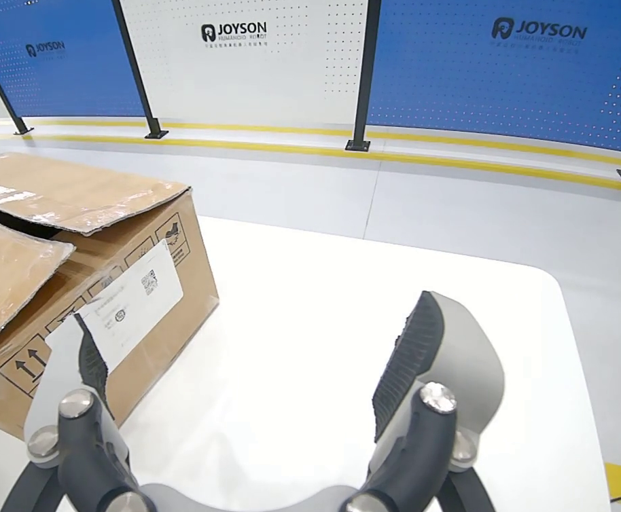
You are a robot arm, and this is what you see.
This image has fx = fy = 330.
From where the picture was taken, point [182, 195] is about 29.9 cm away.
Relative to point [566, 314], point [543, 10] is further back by 112.9 cm.
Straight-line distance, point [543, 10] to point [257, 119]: 154.1 cm.
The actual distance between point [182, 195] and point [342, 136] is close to 209.4 cm.
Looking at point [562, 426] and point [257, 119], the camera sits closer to point [562, 426].
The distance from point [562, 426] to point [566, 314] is 14.3 cm.
